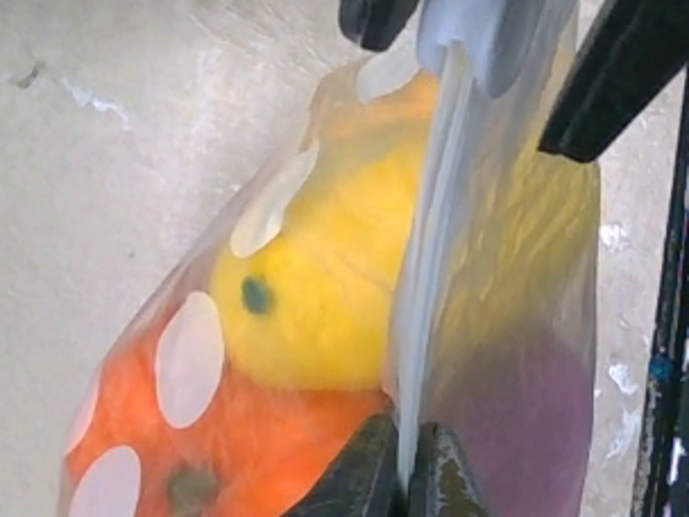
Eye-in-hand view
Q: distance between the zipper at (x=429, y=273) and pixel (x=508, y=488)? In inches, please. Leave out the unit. 2.6
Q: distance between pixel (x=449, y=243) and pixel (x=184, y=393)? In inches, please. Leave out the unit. 3.8
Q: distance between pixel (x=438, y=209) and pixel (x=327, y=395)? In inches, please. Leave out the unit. 2.9
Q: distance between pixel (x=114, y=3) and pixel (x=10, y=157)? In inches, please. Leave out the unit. 2.8
